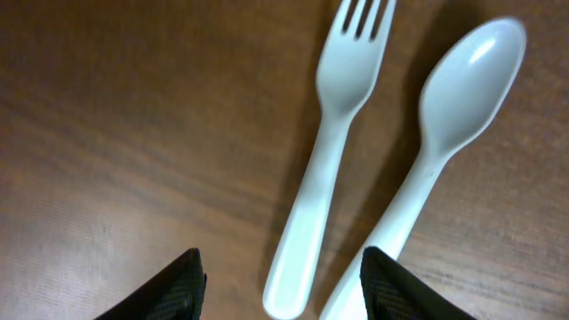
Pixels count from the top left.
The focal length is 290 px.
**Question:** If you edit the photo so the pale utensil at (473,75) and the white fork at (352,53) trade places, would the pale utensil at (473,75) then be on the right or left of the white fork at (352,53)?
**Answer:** left

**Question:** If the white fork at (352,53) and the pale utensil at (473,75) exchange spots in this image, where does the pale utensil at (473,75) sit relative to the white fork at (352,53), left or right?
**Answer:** left

